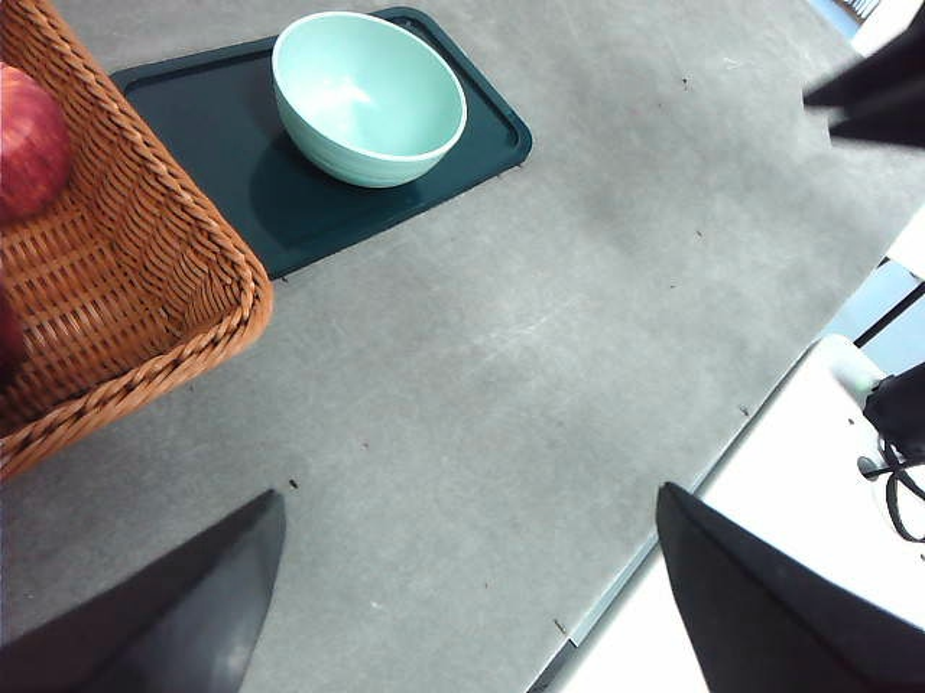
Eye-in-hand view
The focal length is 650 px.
**Question:** Report the vector from the camera to the red apple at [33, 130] as three numbers in millimetres, with axes x right, y down, z forward.
**Answer:** (-194, -96, 290)

